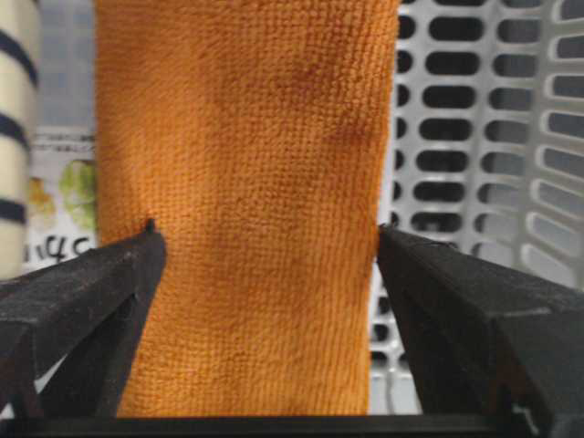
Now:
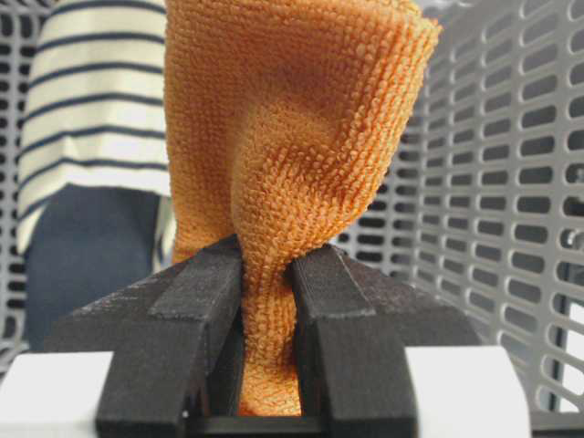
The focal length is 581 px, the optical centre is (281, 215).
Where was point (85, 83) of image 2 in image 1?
out of view
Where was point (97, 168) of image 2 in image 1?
out of view
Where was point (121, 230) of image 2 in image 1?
out of view
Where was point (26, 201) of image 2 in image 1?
out of view
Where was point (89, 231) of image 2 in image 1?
out of view
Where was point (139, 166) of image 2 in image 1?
out of view
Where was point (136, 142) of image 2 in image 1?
out of view
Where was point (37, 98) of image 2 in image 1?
out of view
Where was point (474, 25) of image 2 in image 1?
out of view
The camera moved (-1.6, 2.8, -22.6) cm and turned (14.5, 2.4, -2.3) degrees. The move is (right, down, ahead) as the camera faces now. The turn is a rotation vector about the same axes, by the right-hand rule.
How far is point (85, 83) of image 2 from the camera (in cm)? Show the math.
Match in image 1: out of view, so can't triangulate
Estimated depth ≈ 34.4 cm
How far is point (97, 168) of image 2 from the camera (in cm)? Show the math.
Match in image 1: out of view, so can't triangulate
Estimated depth ≈ 33.7 cm
